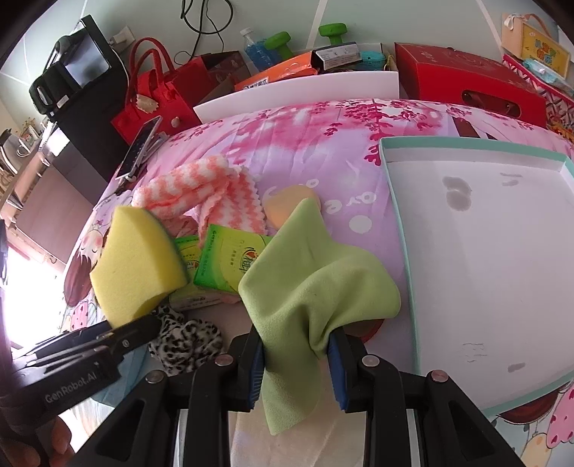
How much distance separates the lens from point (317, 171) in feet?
0.787

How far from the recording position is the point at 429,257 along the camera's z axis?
0.150 metres

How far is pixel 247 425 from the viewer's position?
120 millimetres

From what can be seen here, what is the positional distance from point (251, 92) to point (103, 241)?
37.5cm

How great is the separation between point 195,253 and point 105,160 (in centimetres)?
64.0

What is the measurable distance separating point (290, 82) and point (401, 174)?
0.277m

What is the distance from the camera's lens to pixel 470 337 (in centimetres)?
10.8

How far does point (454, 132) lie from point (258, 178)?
0.258 meters

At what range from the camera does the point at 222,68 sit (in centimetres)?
50.2

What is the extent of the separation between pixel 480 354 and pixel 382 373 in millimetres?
107

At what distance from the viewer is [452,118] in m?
0.236

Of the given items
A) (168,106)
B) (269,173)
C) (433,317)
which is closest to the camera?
(433,317)

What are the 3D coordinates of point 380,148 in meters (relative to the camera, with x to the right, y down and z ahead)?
(0.084, -0.080, 0.192)

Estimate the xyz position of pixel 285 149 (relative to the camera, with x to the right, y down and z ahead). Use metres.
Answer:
(-0.003, -0.105, 0.279)

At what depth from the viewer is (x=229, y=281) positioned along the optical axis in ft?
0.497

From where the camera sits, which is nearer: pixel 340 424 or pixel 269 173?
pixel 340 424

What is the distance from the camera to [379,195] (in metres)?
0.199

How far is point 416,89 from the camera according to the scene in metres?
0.335

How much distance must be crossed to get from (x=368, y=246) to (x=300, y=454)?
0.162 metres

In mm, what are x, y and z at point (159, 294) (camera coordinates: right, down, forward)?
(-79, 36, 125)

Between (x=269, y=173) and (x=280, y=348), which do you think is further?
(x=269, y=173)

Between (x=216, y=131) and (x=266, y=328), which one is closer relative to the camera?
(x=266, y=328)

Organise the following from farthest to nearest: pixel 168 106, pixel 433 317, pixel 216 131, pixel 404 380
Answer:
pixel 168 106
pixel 216 131
pixel 433 317
pixel 404 380
